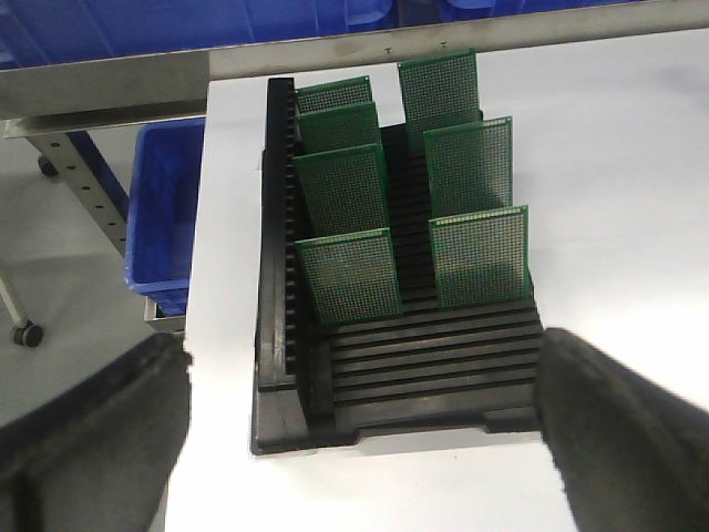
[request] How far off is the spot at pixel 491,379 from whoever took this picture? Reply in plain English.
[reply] Looks like 13.5 inches.
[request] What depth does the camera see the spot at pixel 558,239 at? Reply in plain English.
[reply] About 17.0 inches.
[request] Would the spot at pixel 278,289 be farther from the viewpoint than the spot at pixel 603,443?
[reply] Yep.
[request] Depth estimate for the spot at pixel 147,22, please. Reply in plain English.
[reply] 20.1 inches or so.
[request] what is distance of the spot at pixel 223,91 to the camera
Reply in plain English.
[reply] 21.7 inches.
